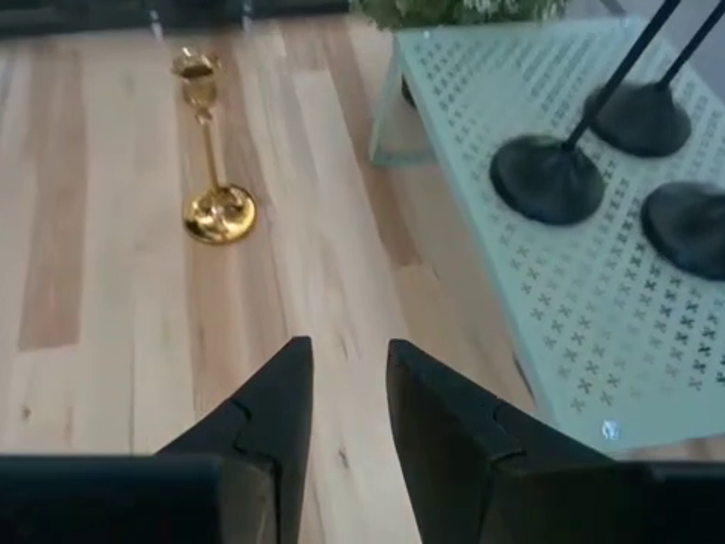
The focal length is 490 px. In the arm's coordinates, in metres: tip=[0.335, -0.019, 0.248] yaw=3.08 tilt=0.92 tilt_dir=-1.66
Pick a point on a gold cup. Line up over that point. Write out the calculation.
Gold cup: pixel (221, 212)
Spot straight below the gripper: (303, 509)
Gap right in the image ≈ -0.076 m
Gap up in the image ≈ 0.243 m
Image right, in the arm's axes = (cos(yaw), sin(yaw)) = (cos(3.08), sin(3.08)) = (-0.998, 0.062)
Image up, in the arm's axes = (-sin(yaw), cos(yaw)) = (-0.062, -0.998)
Move = gap right × image right + gap up × image up = -0.076 × (-0.998, 0.062) + 0.243 × (-0.062, -0.998) = (0.061, -0.247) m
New position = tip + move = (0.335, -0.019) + (0.061, -0.247) = (0.396, -0.266) m
Distance to move = √(0.061² + (-0.247)²) = 0.254 m
Lined up before the move (within 0.02 m)? 0.254 ≥ 0.02, so no
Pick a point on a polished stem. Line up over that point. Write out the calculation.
Polished stem: pixel (597, 108)
Spot straight below the gripper: (303, 509)
Gap right in the image ≈ 0.145 m
Gap up in the image ≈ 0.168 m
Image right, in the arm's axes = (cos(yaw), sin(yaw)) = (cos(3.08), sin(3.08)) = (-0.998, 0.062)
Image up, in the arm's axes = (-sin(yaw), cos(yaw)) = (-0.062, -0.998)
Move = gap right × image right + gap up × image up = 0.145 × (-0.998, 0.062) + 0.168 × (-0.062, -0.998) = (-0.155, -0.159) m
New position = tip + move = (0.335, -0.019) + (-0.155, -0.159) = (0.180, -0.178) m
Distance to move = √((-0.155)² + (-0.159)²) = 0.222 m
Lined up before the move (within 0.02 m)? 0.222 ≥ 0.02, so no
